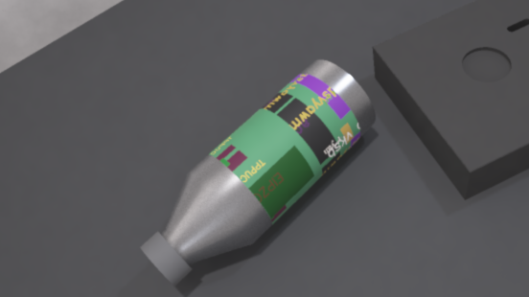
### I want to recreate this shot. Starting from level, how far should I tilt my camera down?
roughly 55 deg

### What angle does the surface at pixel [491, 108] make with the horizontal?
roughly 0 deg

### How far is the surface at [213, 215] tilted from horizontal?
roughly 41 deg

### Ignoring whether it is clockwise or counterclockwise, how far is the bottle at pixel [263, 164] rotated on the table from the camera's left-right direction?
roughly 43 deg

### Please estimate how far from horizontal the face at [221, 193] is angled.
roughly 20 deg

